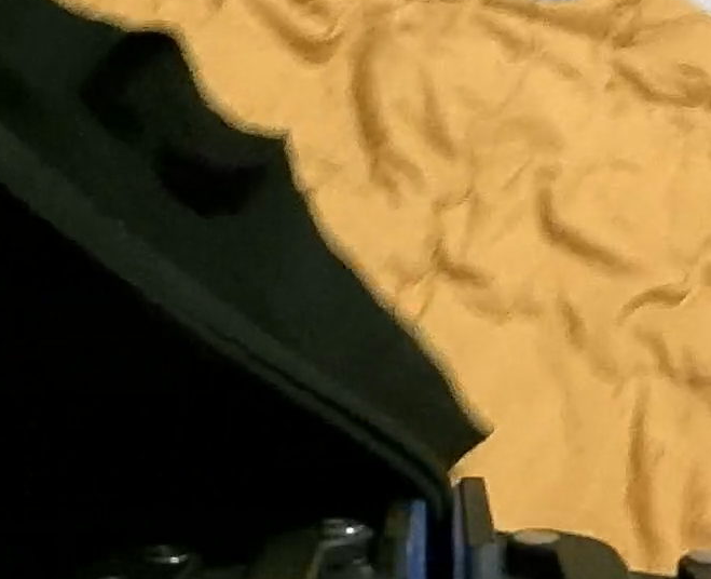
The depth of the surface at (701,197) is 77.9 cm.
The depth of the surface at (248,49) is 70.9 cm.
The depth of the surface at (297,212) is 51.2 cm.
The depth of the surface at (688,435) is 53.4 cm.
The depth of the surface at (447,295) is 58.0 cm.
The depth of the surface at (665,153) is 81.1 cm.
